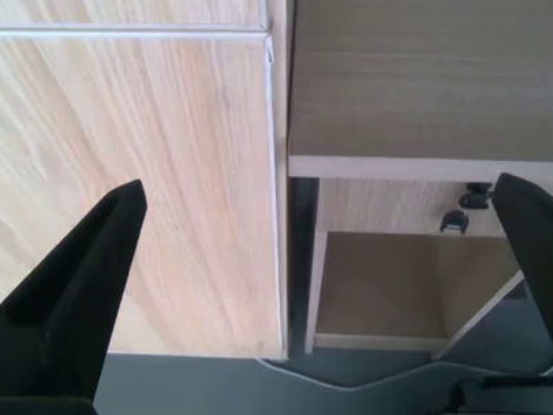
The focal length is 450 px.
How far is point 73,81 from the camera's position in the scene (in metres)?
0.335

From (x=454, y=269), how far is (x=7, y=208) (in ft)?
2.411

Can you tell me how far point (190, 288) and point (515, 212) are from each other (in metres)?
0.553

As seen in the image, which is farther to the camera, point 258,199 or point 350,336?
point 350,336

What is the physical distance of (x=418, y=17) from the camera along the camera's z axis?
0.489 metres

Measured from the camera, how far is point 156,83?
332 millimetres

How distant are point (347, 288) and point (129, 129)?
67.9 cm

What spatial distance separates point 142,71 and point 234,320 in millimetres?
488

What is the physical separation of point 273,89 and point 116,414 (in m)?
0.849

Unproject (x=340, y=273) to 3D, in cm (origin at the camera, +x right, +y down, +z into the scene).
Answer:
(13.4, 14.1, 97.2)

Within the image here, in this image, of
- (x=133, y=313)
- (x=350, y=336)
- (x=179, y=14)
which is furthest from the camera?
(x=350, y=336)

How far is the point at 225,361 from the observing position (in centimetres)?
99.2

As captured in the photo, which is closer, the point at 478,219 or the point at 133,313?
the point at 478,219

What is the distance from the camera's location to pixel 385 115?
16.01 inches

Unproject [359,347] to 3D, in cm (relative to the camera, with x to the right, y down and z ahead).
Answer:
(17.6, 29.9, 98.0)

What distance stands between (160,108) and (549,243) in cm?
30.4

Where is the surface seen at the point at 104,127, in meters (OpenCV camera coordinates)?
(-0.140, -0.065, 0.373)

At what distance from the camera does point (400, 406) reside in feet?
3.073

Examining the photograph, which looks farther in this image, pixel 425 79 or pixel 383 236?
pixel 383 236

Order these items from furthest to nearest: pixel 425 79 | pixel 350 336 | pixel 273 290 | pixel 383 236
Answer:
pixel 383 236 > pixel 350 336 > pixel 273 290 > pixel 425 79

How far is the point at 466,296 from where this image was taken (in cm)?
80.6

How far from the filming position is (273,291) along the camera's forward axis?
626mm

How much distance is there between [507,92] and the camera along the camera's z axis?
0.423 meters
